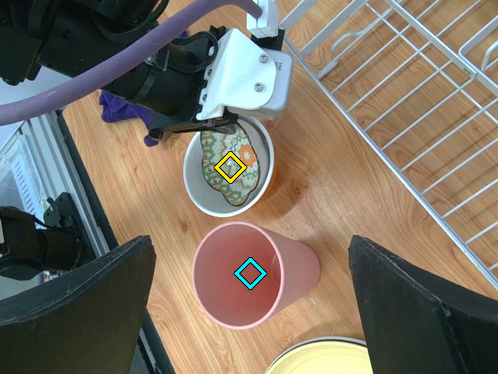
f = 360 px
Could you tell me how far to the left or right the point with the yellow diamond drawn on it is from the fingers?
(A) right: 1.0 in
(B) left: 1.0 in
B
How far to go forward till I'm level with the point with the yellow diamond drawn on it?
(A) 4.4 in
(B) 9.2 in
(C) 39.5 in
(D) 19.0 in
B
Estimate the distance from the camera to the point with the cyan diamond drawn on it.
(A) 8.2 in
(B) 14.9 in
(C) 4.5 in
B
